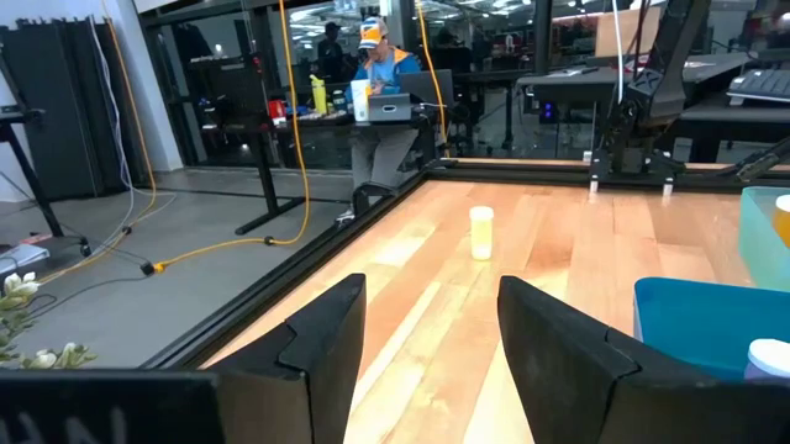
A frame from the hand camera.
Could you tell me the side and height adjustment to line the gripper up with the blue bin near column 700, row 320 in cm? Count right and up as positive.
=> +21.3, -11.0
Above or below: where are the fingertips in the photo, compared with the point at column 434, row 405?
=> above
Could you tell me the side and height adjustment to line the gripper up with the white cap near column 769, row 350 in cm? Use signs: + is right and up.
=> +20.1, -8.9
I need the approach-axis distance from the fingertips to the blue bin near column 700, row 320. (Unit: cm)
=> 15.6
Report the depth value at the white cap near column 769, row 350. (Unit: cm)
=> 22.6
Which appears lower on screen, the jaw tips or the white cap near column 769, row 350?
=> the white cap near column 769, row 350
